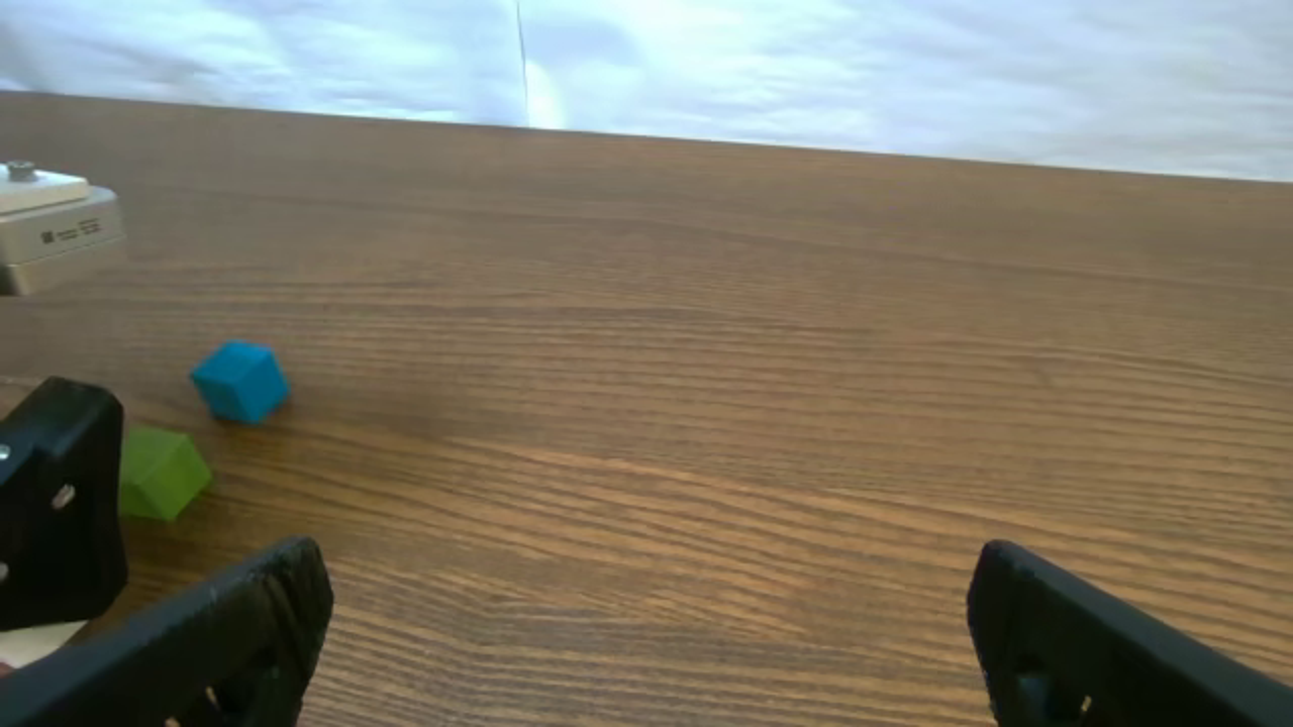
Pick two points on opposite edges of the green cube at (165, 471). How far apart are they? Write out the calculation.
Physical size ~ 3.6 cm
Opposite edges: (160, 520), (170, 432)
Apparent size = sqrt((170 - 160)**2 + (520 - 432)**2) = 89 px
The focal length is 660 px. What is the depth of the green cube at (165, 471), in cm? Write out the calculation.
Distance = focal length * physical size / apparent size = 660 * 3.6 / 89 = 26.7 cm
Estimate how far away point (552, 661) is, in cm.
22.8
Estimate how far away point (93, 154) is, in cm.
55.8
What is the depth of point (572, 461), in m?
0.299
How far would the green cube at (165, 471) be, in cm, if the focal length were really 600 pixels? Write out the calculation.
Distance = focal length * physical size / apparent size = 600 * 3.6 / 89 = 24.3 cm
